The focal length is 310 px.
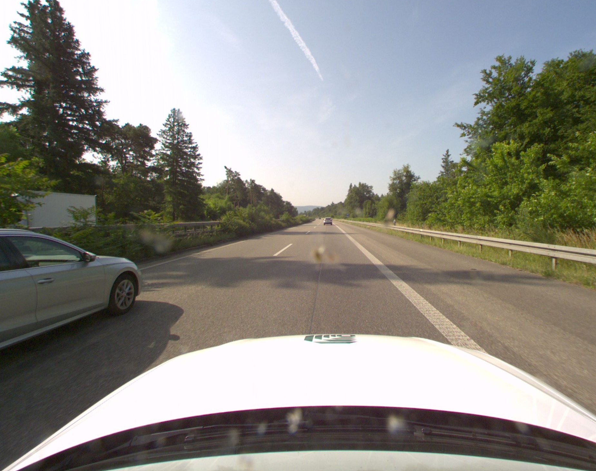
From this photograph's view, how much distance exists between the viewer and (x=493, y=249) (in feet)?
35.5

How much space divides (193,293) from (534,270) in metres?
8.54

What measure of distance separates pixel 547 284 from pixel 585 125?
21127 mm

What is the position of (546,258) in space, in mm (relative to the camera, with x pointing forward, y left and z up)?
(7839, -6640, -601)

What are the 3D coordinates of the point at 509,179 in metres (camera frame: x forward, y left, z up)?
(16.64, -12.07, 3.13)

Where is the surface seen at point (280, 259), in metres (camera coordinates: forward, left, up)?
(11.61, 0.62, -0.84)

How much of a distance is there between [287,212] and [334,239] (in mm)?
38692

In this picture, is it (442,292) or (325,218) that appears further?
(325,218)

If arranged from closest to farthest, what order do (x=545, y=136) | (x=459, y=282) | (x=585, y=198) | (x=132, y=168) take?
(x=459, y=282) → (x=585, y=198) → (x=545, y=136) → (x=132, y=168)

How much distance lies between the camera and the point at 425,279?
7262 mm

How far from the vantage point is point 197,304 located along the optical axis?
5.79 meters

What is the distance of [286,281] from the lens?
24.9 feet

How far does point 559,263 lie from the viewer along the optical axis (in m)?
7.39

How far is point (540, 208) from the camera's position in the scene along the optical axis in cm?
1090

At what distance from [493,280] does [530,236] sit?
2.80 meters

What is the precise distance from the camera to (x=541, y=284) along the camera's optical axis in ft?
21.1

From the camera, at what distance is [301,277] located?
8.16 m

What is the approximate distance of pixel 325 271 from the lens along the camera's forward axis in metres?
8.61

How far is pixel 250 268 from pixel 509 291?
21.8 ft

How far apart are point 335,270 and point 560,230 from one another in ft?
28.9

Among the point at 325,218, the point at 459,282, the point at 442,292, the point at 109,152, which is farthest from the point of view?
the point at 325,218

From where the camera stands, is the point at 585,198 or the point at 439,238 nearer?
the point at 585,198

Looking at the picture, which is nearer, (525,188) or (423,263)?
(423,263)
